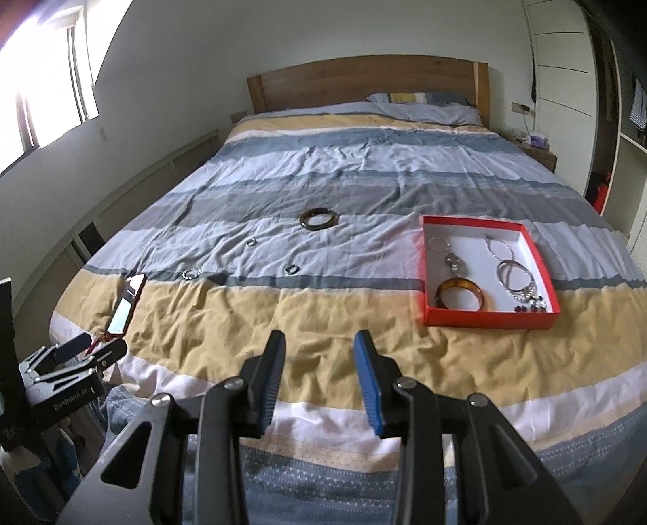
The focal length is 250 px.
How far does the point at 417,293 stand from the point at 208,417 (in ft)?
1.053

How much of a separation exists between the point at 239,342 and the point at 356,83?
1.854 meters

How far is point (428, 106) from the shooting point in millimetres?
1216

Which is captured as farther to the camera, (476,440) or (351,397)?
(351,397)

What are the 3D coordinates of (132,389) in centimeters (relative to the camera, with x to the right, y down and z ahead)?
(-29.1, 18.3, 26.9)

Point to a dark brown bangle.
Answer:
(319,218)

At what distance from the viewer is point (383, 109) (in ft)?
4.175

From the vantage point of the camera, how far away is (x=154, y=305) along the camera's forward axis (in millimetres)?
388

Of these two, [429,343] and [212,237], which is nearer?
[429,343]

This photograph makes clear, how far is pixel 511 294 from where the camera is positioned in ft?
0.952

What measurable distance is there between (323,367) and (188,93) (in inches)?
87.57

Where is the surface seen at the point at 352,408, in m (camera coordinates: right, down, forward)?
(0.033, 0.142, 0.229)

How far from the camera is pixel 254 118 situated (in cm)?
142.4

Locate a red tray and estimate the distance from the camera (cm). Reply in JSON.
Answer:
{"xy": [485, 318], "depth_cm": 25.5}

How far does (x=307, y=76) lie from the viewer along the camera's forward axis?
1432 mm

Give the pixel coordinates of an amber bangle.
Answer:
[461, 292]

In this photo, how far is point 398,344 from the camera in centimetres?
28.1

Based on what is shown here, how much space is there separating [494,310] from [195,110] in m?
2.297

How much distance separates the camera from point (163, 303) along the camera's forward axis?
0.393 metres

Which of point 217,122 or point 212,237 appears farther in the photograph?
point 217,122

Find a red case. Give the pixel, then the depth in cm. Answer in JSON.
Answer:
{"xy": [126, 303], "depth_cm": 42.0}
